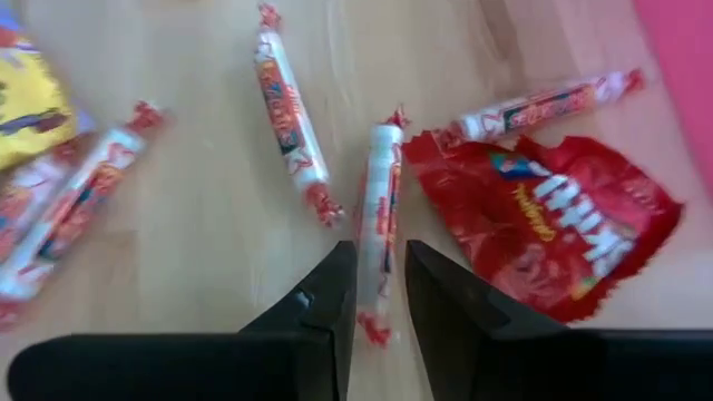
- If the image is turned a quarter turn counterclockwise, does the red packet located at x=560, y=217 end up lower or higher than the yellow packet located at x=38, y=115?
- higher
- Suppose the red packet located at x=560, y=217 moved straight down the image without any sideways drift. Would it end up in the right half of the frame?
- yes
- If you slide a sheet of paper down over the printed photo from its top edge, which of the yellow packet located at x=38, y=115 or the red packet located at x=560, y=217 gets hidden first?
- the yellow packet
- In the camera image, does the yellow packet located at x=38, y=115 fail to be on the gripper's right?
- yes
